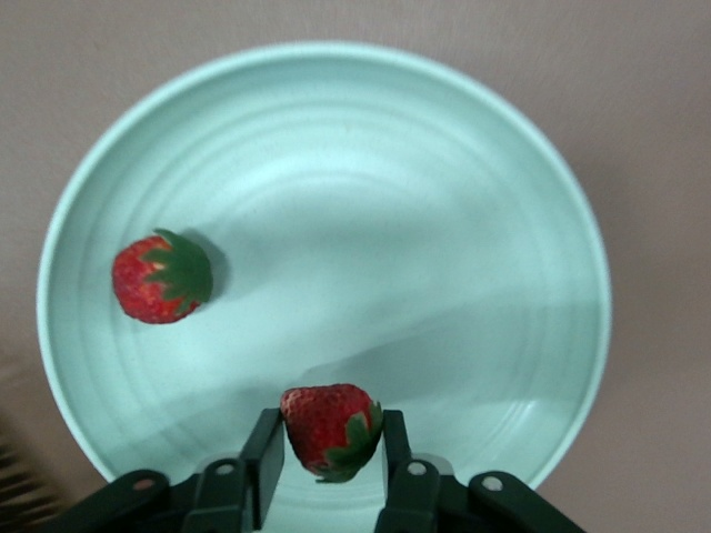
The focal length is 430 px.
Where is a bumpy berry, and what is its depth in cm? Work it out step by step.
Location: (329, 429)
Edges: (329, 385), (338, 482)
Span in the image = sqrt((338 - 329)^2 + (482 - 385)^2) = 97 px
Real span ≈ 3.3 cm
Distance = focal length * real span / span in the image = 430 * 3.3 / 97 = 14.6 cm
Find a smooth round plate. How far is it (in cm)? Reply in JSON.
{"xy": [467, 222], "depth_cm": 16.2}
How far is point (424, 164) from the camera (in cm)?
15.5
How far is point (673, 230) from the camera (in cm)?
16.9
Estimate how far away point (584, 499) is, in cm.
20.1
